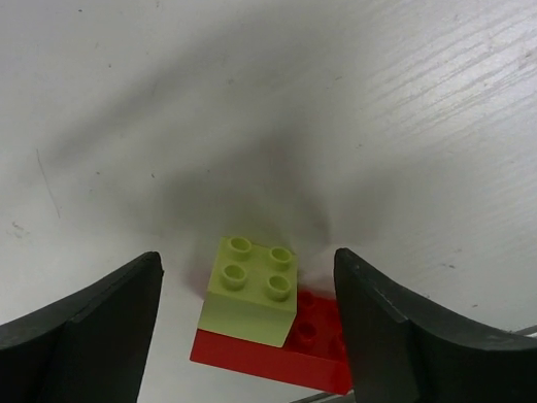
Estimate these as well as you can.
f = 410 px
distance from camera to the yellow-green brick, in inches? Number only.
5.4
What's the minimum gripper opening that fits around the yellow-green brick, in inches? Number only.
1.2
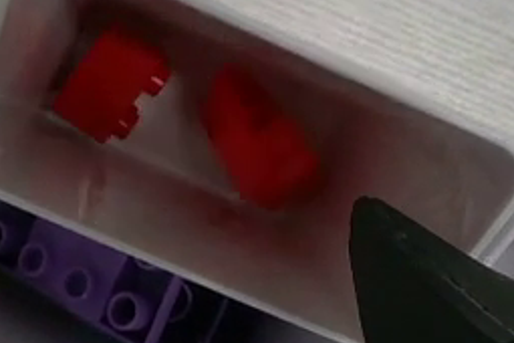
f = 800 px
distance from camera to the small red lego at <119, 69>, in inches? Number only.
8.9
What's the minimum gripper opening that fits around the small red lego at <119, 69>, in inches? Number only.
0.8
